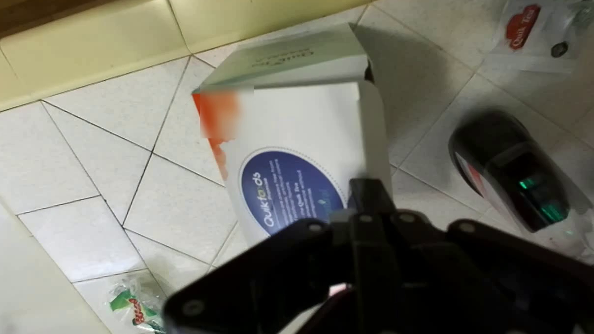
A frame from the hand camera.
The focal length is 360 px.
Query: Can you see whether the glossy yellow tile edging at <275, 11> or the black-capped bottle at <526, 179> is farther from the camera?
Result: glossy yellow tile edging
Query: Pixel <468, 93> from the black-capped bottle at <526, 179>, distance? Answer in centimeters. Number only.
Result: 9.9
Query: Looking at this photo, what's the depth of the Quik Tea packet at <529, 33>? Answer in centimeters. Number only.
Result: 28.5
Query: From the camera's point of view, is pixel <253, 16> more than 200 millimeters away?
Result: Yep.
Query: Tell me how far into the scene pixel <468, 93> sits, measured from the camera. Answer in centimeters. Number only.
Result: 31.6
